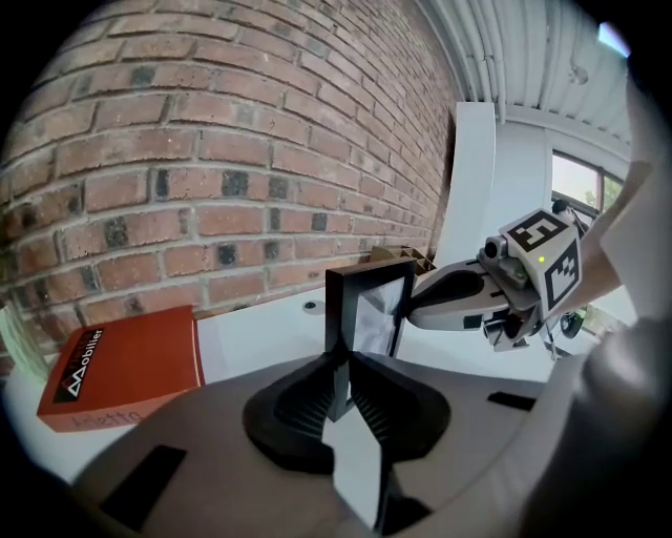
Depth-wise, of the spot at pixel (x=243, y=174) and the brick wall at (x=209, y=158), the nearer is the brick wall at (x=209, y=158).
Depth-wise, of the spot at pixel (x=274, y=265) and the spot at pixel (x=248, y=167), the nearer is the spot at pixel (x=248, y=167).
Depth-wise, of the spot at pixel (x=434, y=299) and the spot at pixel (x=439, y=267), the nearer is the spot at pixel (x=434, y=299).
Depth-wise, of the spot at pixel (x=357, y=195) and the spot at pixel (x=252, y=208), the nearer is the spot at pixel (x=252, y=208).
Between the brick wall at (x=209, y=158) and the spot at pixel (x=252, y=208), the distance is 10.6 cm.
